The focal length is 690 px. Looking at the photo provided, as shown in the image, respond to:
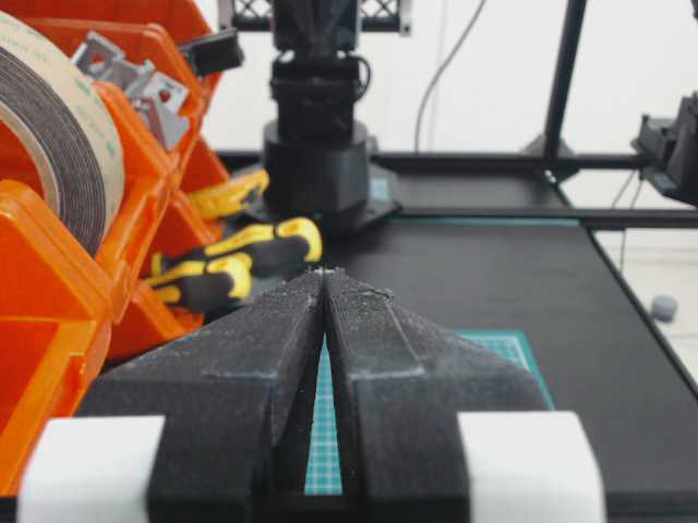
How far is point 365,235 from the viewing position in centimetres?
78.6

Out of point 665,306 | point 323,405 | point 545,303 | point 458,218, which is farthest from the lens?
point 665,306

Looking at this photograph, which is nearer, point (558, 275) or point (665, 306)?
point (558, 275)

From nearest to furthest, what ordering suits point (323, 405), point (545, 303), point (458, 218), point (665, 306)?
1. point (323, 405)
2. point (545, 303)
3. point (458, 218)
4. point (665, 306)

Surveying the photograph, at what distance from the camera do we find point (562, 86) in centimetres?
95.1

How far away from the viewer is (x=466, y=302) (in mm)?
676

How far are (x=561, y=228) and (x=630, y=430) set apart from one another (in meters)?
0.338

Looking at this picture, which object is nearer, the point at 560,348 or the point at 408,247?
the point at 560,348

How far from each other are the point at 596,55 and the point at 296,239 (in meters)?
1.879

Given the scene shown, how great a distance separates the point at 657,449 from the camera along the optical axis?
50.9 cm

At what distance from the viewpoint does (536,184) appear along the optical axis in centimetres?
93.3

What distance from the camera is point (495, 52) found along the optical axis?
6.607 feet

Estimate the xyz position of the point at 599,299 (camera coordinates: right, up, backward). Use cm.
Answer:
(26.1, -4.2, -68.7)

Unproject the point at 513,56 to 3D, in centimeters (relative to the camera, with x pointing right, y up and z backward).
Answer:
(51.7, 59.0, -202.8)

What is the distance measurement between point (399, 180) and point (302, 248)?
0.511 metres

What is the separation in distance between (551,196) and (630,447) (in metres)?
0.449

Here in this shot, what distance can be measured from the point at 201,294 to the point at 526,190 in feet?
2.027

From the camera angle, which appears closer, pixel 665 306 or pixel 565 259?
pixel 565 259

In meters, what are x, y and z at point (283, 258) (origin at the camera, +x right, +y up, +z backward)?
(-0.033, -0.001, -0.435)

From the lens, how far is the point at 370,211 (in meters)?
0.786

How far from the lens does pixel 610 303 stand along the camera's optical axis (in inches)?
26.84

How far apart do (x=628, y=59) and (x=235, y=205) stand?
1860mm

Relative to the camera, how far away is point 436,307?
66.4cm
